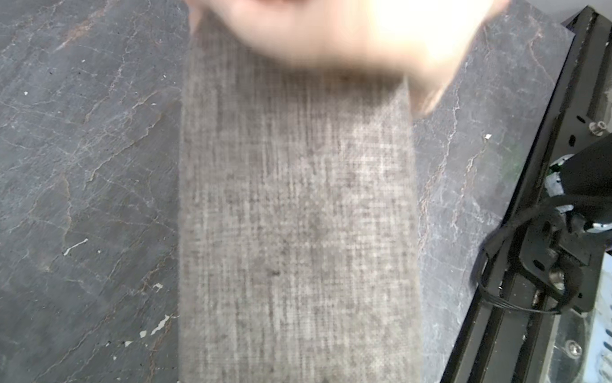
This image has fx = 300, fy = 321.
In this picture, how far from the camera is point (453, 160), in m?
Somewhere near 0.28 m.

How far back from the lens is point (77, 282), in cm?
Around 18 cm.

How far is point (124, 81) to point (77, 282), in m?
About 0.15 m.

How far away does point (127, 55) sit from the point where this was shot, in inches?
Approximately 10 in.

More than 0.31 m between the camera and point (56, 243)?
No

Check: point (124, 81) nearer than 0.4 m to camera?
Yes

